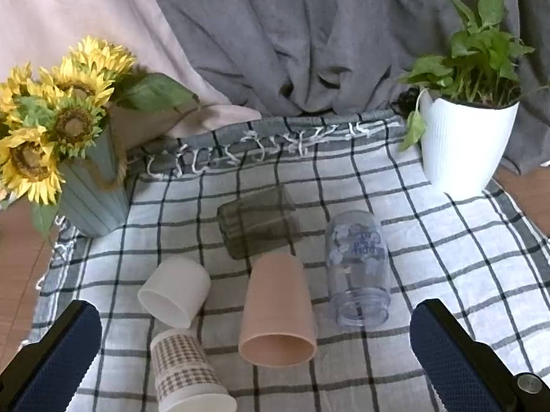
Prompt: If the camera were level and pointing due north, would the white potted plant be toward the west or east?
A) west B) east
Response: B

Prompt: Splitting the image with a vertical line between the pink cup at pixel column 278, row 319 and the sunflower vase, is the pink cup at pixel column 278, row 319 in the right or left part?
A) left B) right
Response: B

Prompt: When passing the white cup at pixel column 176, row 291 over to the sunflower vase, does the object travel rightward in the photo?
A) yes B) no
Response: B

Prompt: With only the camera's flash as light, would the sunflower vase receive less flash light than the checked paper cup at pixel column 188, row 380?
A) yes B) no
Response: A

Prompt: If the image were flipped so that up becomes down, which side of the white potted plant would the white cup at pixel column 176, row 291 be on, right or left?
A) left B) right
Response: A

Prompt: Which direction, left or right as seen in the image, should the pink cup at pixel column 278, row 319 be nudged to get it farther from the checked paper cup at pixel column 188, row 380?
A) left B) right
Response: B

